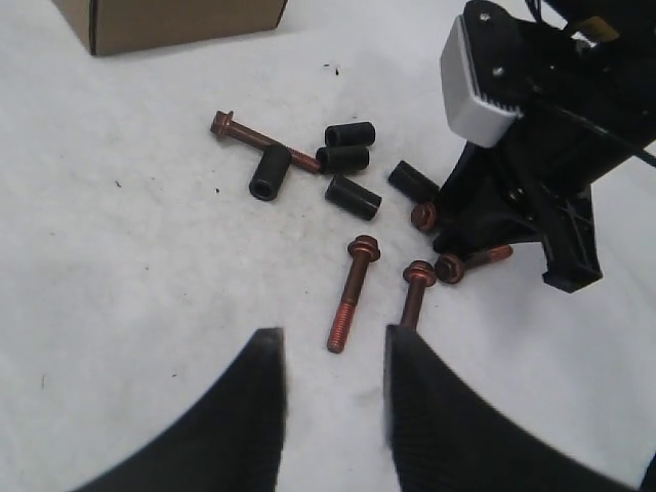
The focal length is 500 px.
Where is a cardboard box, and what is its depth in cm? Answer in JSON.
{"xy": [110, 26], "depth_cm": 29.7}
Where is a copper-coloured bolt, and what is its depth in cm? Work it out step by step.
Location: (424, 214)
Opposite edges: (418, 229), (431, 203)
Apparent span = √((431 - 418)² + (229 - 203)²) = 29 px
Real span ≈ 1.9 cm
Depth = focal length · real span / apparent span = 500 · 1.9 / 29 = 32.8 cm
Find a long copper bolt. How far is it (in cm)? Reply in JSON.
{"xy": [365, 251], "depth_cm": 29.9}
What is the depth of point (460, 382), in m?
0.090
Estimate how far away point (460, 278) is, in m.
0.319
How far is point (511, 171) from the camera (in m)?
0.256
